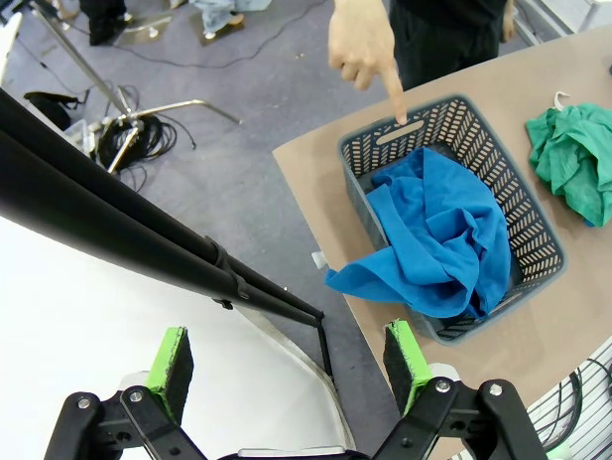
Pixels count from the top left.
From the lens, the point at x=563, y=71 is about 0.62 m away.
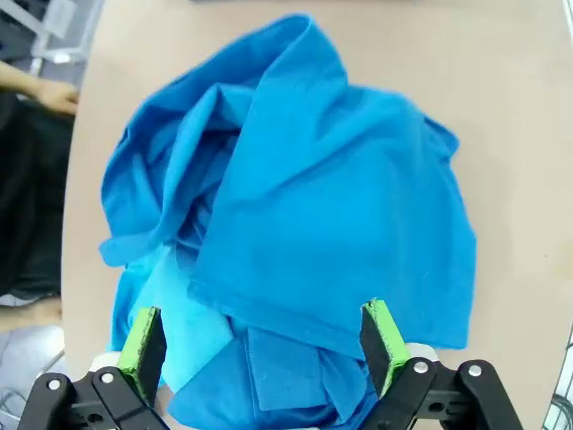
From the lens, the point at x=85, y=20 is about 1.42 m away.
